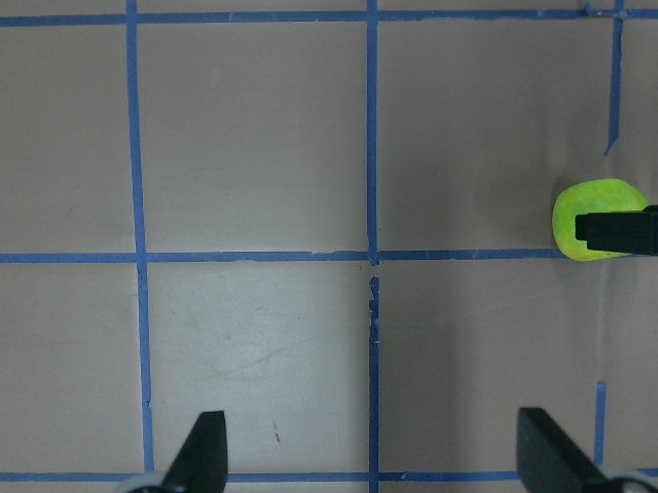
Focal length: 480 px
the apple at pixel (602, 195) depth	42.6 cm
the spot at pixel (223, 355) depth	50.1 cm
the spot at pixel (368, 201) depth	48.6 cm
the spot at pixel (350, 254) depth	49.1 cm
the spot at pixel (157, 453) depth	51.0 cm
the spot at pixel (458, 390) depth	50.2 cm
